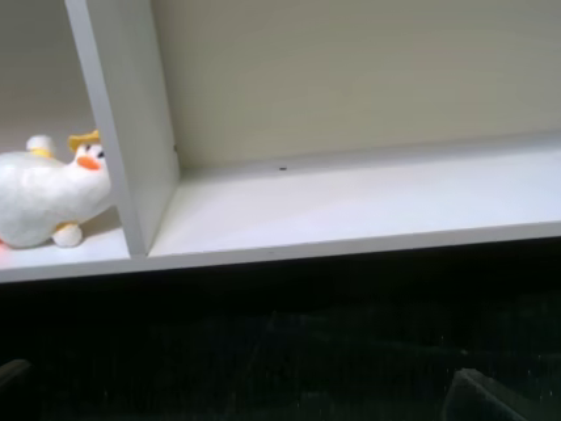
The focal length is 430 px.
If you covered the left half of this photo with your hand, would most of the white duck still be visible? No
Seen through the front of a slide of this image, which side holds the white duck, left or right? Left
